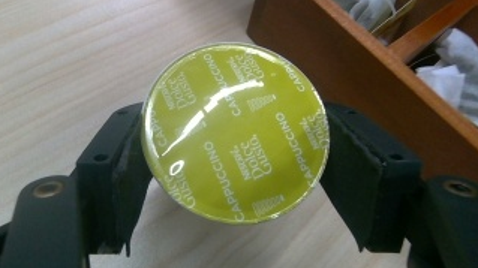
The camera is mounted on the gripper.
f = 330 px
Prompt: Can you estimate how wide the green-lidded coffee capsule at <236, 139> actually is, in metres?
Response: 0.048

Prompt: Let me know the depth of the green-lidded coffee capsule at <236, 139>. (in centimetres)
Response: 8.3

